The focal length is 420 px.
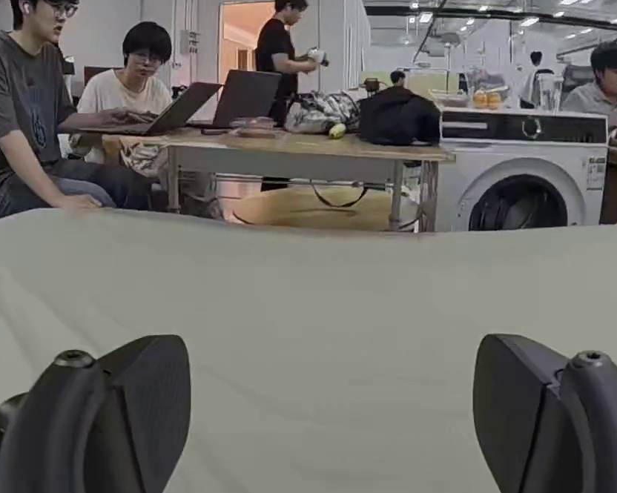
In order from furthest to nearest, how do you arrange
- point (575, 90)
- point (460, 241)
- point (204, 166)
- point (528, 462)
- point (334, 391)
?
1. point (575, 90)
2. point (204, 166)
3. point (460, 241)
4. point (334, 391)
5. point (528, 462)

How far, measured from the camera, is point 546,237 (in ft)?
2.90

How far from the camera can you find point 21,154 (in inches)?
40.61

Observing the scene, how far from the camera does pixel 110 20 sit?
4889 millimetres

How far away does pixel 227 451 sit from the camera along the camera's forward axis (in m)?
0.34

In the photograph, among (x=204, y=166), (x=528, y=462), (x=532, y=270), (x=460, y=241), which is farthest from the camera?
(x=204, y=166)

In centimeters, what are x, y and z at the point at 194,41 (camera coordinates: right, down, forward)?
(-178.2, -305.0, 573.4)

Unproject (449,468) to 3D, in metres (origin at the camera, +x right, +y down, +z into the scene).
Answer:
(0.112, 0.190, 0.315)

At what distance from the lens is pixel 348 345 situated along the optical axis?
1.669 feet

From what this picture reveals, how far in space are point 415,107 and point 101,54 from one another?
5.33 metres

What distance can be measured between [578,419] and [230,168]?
132.9 centimetres

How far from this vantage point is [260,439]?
1.166 feet

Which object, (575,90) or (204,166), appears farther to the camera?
(575,90)

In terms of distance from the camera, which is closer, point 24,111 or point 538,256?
point 538,256

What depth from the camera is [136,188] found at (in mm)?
1404

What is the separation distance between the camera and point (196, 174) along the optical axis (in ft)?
5.47

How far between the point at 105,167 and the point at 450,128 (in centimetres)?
117.8

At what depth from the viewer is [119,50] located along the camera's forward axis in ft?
17.10

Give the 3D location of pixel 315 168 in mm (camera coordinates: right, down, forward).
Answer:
(22, -242, 1303)

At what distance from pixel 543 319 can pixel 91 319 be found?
607 millimetres

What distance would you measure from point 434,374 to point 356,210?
1.27 metres

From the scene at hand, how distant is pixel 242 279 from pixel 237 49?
20.798 feet
